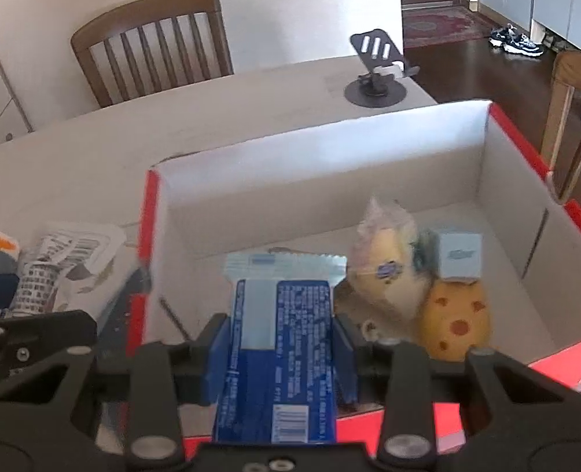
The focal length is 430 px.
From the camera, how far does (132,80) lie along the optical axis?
3.960 feet

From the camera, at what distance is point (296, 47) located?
126.0 centimetres

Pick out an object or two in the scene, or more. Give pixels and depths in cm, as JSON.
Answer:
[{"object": "blue wrapped snack bar", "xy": [278, 331], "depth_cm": 13.9}]

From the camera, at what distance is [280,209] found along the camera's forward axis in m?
0.36

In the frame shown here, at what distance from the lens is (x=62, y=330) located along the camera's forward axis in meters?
0.14

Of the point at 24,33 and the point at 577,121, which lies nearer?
the point at 24,33

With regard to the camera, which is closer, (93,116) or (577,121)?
(93,116)

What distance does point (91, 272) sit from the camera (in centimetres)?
17.6

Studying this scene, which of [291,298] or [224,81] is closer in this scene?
[291,298]

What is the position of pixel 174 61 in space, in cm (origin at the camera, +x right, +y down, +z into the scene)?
(-34.9, -52.7, 119.7)

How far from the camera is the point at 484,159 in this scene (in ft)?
1.14

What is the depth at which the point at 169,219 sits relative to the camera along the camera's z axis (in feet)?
1.06

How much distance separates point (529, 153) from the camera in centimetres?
27.0

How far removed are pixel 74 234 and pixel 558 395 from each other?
20.0 centimetres

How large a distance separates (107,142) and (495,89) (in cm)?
192.4

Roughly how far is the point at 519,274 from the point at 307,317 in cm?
25.6

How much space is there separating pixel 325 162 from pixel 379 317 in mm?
127

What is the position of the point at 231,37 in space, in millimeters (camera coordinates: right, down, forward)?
(-178, -598, 1203)
